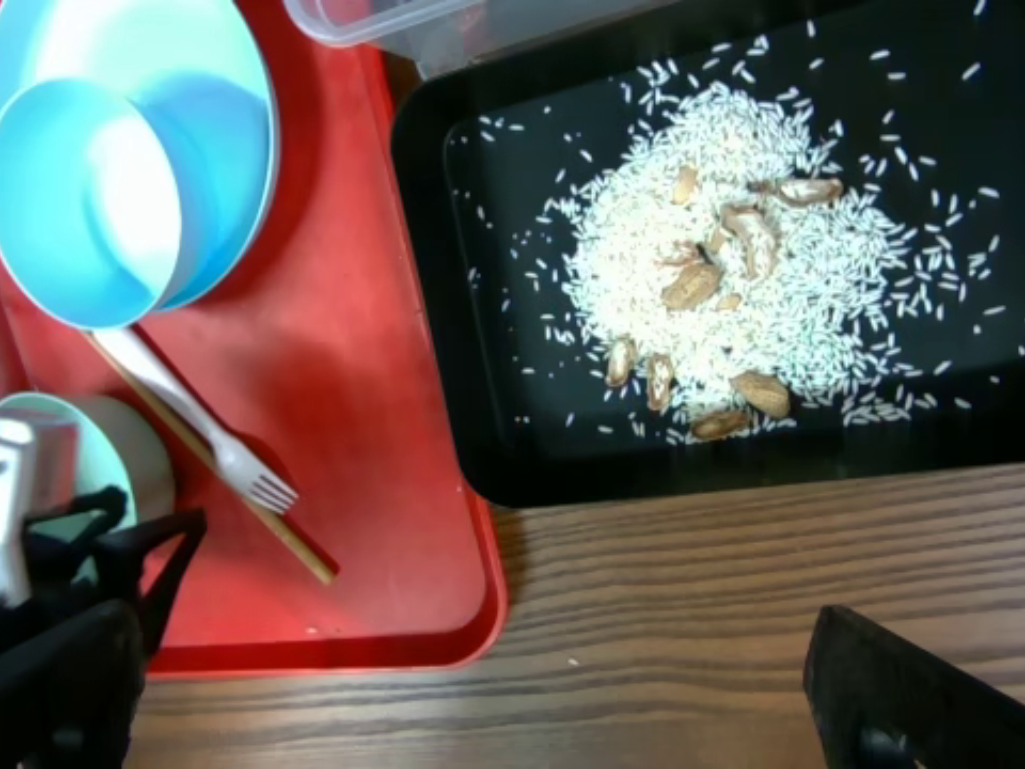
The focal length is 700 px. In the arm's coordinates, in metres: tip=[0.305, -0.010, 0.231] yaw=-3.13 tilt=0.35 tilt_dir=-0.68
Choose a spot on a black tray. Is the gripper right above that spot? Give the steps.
Black tray: pixel (1015, 127)
Spot straight below the gripper: (615, 357)
Offset right in the image ≈ 0.143 m
Offset up in the image ≈ 0.095 m
Image right, in the arm's axes = (cos(yaw), sin(yaw)) = (cos(-3.13), sin(-3.13)) = (-1.000, -0.012)
Image up, in the arm's axes = (-sin(yaw), cos(yaw)) = (0.012, -1.000)
Move = offset right × image right + offset up × image up = 0.143 × (-1.000, -0.012) + 0.095 × (0.012, -1.000) = (-0.142, -0.097) m
New position = tip + move = (0.305, -0.010) + (-0.142, -0.097) = (0.163, -0.107) m
Length of the move = √((-0.142)² + (-0.097)²) = 0.172 m
Lined up (within 0.02 m)? 0.172 ≥ 0.02, so no
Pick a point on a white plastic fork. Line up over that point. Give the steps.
White plastic fork: pixel (246, 473)
Spot straight below the gripper: (615, 357)
Offset right in the image ≈ -0.199 m
Offset up in the image ≈ -0.077 m
Image right, in the arm's axes = (cos(yaw), sin(yaw)) = (cos(-3.13), sin(-3.13)) = (-1.000, -0.012)
Image up, in the arm's axes = (-sin(yaw), cos(yaw)) = (0.012, -1.000)
Move = offset right × image right + offset up × image up = -0.199 × (-1.000, -0.012) + (-0.077) × (0.012, -1.000) = (0.198, 0.079) m
New position = tip + move = (0.305, -0.010) + (0.198, 0.079) = (0.503, 0.069) m
Length of the move = √(0.198² + 0.079²) = 0.213 m
Already lined up (within 0.02 m)? 0.213 ≥ 0.02, so no
